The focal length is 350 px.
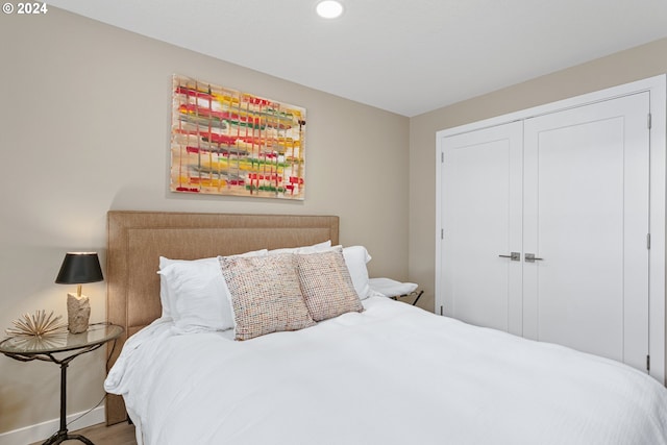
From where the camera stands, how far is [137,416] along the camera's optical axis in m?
1.68

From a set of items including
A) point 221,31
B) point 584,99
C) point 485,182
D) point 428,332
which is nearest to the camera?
point 428,332

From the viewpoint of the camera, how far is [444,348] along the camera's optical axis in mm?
1596

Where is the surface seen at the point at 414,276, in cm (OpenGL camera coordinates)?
(88, -59, -376)

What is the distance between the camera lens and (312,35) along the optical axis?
2.20 m

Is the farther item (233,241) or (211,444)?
(233,241)

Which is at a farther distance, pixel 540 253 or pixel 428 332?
pixel 540 253

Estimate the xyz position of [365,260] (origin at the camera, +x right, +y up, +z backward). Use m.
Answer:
(0.25, -0.29, -2.69)

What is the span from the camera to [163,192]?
2295 millimetres

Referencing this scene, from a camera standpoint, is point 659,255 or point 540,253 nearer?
point 659,255

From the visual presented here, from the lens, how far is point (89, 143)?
2.04 m

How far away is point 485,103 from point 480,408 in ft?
9.18

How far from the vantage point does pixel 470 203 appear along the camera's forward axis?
3256mm

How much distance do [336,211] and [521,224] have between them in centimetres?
159

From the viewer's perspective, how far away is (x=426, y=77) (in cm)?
281

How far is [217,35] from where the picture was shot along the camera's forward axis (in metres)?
2.20

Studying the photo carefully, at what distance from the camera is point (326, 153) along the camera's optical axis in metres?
3.13

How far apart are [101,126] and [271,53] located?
119 centimetres

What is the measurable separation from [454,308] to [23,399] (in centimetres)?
325

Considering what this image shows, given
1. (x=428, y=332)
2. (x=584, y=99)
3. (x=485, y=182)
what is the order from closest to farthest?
(x=428, y=332), (x=584, y=99), (x=485, y=182)

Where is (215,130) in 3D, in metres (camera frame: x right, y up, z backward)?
(-0.84, 0.65, -2.45)

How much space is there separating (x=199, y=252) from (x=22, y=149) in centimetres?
108

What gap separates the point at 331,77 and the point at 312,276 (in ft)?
5.44
